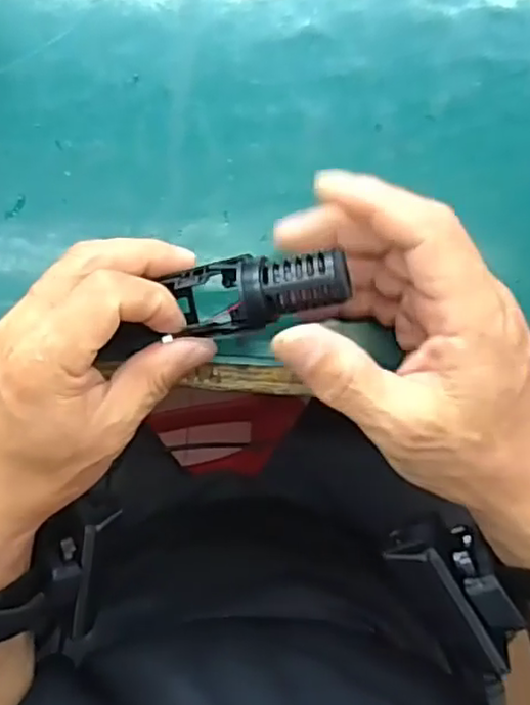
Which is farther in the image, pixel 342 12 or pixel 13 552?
pixel 342 12

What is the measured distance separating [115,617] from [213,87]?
300 millimetres

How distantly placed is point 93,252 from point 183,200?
80 millimetres

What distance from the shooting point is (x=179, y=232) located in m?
0.339

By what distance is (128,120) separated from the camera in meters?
0.339

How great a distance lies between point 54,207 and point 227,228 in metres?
0.091

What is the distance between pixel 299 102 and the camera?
1.120 feet

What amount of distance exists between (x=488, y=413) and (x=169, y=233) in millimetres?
173

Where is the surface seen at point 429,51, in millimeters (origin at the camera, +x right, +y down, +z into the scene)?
(78, -150, 344)

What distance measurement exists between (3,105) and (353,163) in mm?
186

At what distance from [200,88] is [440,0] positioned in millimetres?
125

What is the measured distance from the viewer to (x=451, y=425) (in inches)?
10.27

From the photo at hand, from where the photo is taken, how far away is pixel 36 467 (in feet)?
0.855

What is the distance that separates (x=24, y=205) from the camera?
33.6 cm

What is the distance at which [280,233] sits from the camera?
0.288 metres

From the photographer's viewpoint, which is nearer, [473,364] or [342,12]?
[473,364]

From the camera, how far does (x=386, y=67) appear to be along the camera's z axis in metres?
0.343

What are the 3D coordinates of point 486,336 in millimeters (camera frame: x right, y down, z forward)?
(76, -6, 254)

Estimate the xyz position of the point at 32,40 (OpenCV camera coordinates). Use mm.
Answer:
(-125, -167, 336)

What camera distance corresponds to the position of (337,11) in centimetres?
34.2
